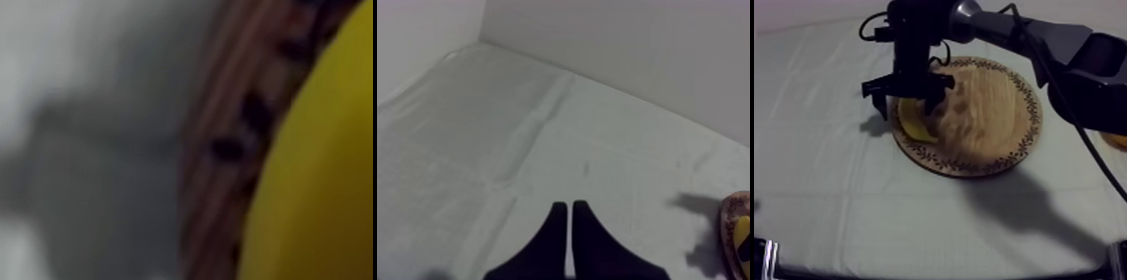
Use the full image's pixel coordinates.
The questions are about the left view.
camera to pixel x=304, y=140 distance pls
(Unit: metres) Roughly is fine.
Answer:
Depth: 0.11 metres.
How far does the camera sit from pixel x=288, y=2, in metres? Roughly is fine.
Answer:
I'd estimate 0.13 metres.
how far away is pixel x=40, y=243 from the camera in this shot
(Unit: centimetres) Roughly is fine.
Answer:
That's 18 centimetres.
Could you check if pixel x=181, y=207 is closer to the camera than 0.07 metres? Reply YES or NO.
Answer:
NO
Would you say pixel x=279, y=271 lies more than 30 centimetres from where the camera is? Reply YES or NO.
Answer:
NO
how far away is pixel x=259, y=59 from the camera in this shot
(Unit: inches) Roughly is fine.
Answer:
The depth is 5 inches.
